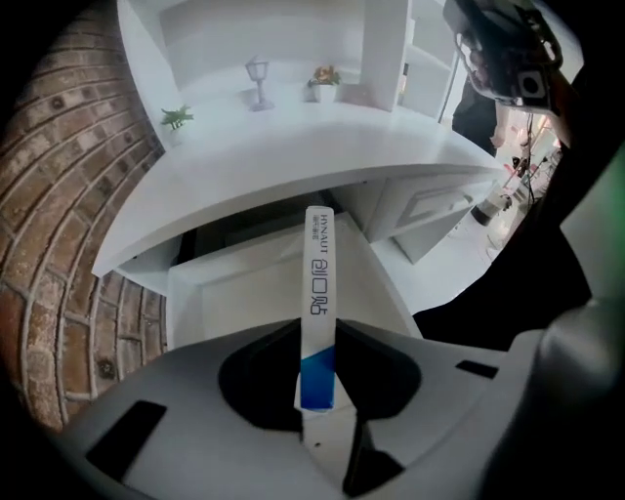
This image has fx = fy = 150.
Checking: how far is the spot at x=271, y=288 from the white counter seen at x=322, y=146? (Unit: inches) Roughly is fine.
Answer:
Around 10 in
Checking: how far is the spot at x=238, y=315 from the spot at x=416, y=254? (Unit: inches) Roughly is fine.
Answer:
Around 36 in
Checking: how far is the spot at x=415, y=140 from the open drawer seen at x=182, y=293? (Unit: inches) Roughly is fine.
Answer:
Around 20 in
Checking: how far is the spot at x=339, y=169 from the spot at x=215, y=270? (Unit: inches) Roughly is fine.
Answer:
Around 10 in
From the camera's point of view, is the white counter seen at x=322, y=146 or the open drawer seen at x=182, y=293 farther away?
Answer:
The open drawer
